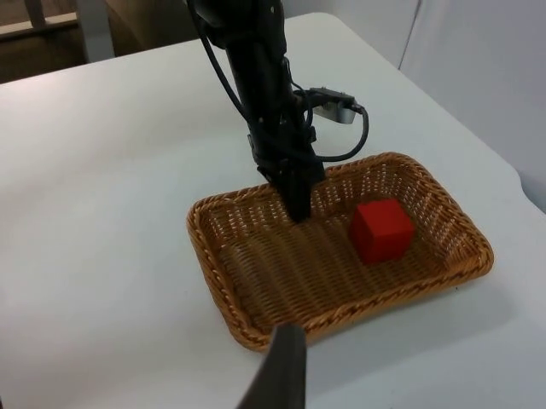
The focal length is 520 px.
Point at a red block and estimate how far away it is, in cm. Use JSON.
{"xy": [381, 230], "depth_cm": 56.4}
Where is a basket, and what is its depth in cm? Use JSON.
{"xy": [274, 272], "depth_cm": 58.3}
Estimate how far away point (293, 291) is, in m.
0.569
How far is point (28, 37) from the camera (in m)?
2.153
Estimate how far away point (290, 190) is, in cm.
54.2
